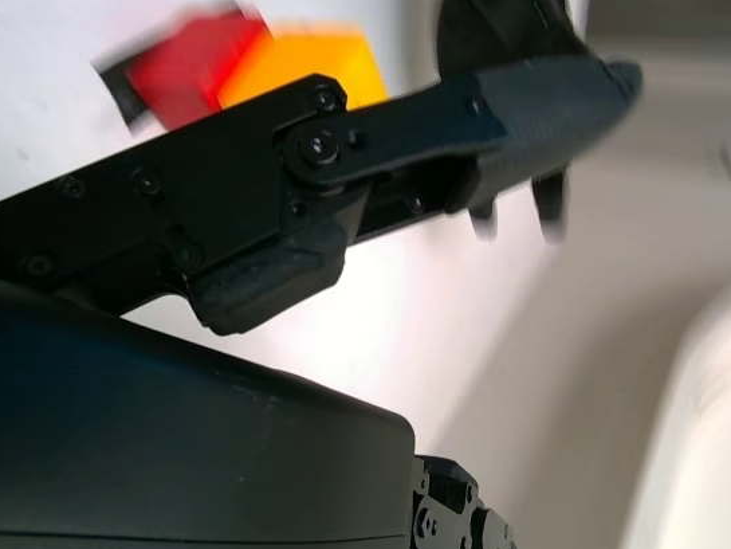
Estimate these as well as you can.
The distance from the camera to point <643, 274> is 1207 millimeters.
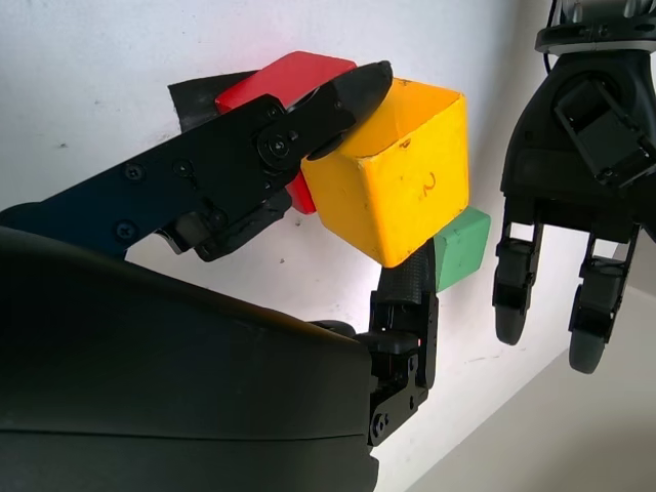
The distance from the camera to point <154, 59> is 159 millimeters.
